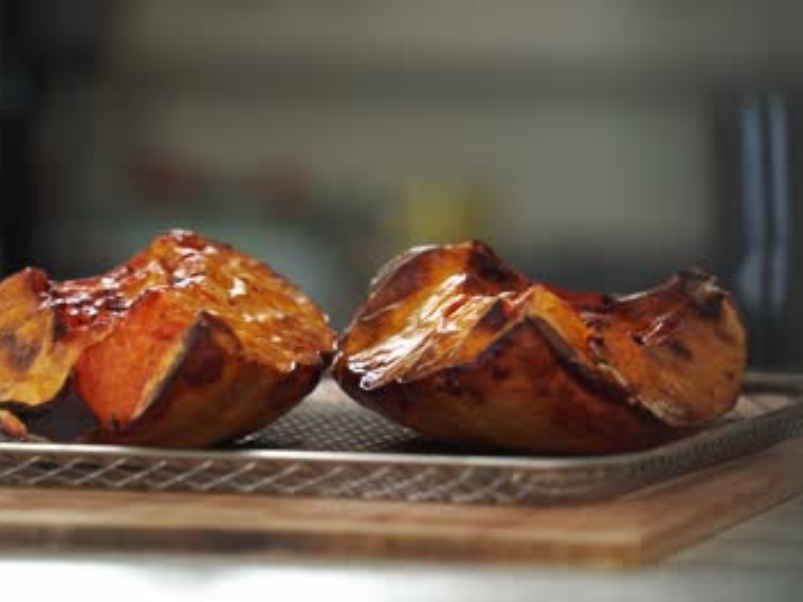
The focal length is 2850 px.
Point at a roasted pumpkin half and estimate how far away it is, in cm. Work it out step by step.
Position in the image: (539, 356)
Edge pixels: (338, 343), (740, 370)
Span in the image = √((740 - 338)² + (370 - 343)²) = 403 px
Actual span ≈ 13.5 cm
Distance from the camera = focal length · actual span / span in the image = 2850 · 13.5 / 403 = 95.5 cm
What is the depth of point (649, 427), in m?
0.940
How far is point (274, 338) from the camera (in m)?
0.983
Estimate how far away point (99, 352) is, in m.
0.956
